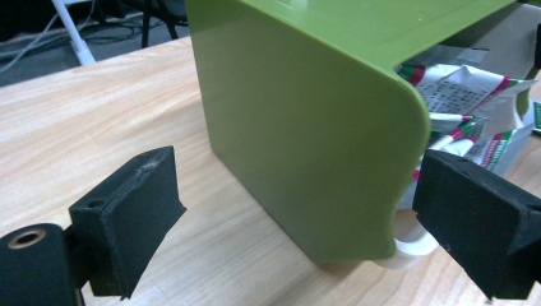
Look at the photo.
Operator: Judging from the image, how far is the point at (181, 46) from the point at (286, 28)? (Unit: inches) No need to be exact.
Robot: Approximately 11 in.
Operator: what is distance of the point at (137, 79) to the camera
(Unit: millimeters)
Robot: That's 289 mm.
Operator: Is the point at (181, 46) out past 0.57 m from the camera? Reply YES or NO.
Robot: NO
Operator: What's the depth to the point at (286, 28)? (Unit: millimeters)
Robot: I'd say 94 mm.
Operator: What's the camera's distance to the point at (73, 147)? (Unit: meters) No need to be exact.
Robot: Somewhere near 0.22 m.
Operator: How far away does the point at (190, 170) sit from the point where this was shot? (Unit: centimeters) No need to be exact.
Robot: I'd estimate 21 cm.
